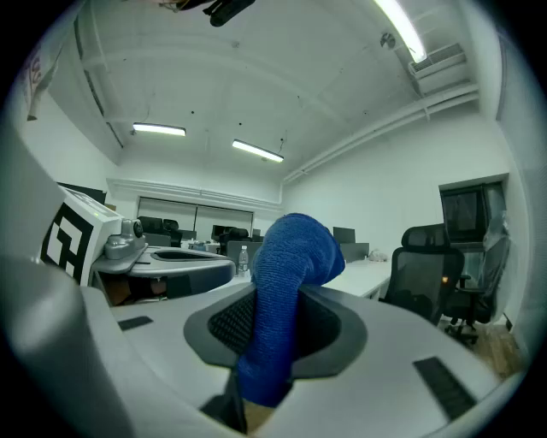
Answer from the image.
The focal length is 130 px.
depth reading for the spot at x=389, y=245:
1.63 m
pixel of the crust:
not found
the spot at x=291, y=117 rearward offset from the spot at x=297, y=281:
2.14 m
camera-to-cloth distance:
0.09 m
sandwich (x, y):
not visible
